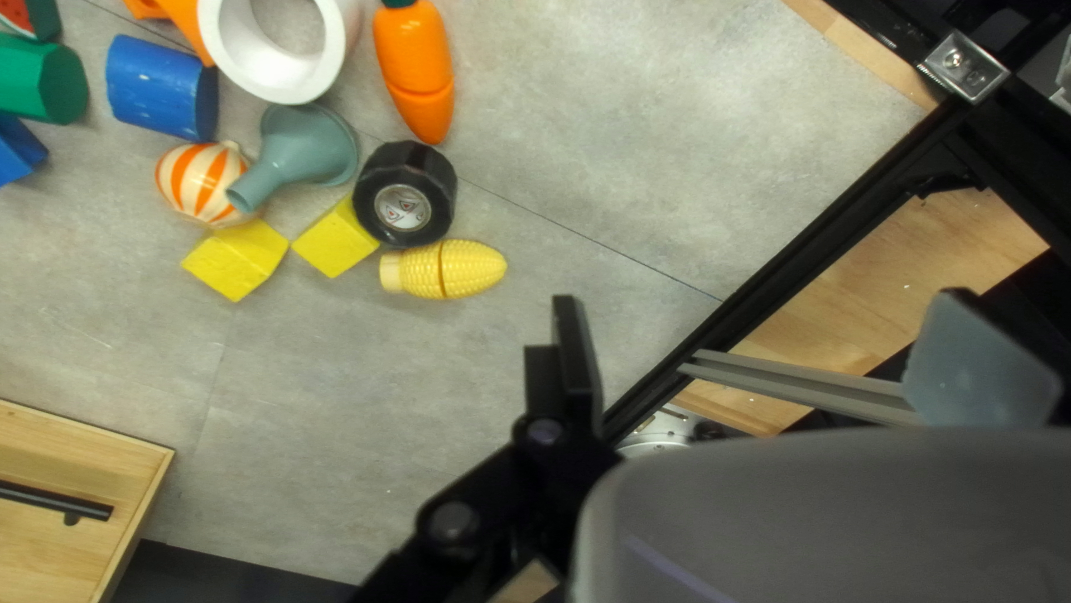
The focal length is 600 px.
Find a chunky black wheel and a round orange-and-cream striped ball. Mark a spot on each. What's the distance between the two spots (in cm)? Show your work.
Chunky black wheel: at (406, 195), depth ≈ 32.9 cm
Round orange-and-cream striped ball: at (202, 181), depth ≈ 30.9 cm
Difference across the image ≈ 10.1 cm
Depth difference = 32.9 - 30.9 = 2.0 cm
Total distance = √(difference across the image² + depth difference²) = √(10.1² + 2.0²) = 10.3 cm
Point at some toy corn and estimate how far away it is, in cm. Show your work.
Pixel: (442, 269)
Opposite edges: (380, 269), (506, 269)
Apparent span = 506 - 380 = 126 px
Real span ≈ 7.8 cm
Distance from the camera = focal length × real span / apparent span = 600 × 7.8 / 126 = 37.1 cm
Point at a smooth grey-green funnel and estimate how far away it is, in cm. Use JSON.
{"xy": [307, 151], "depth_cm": 32.1}
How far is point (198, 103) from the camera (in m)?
0.30
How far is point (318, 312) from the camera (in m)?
0.43
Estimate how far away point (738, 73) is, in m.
0.31
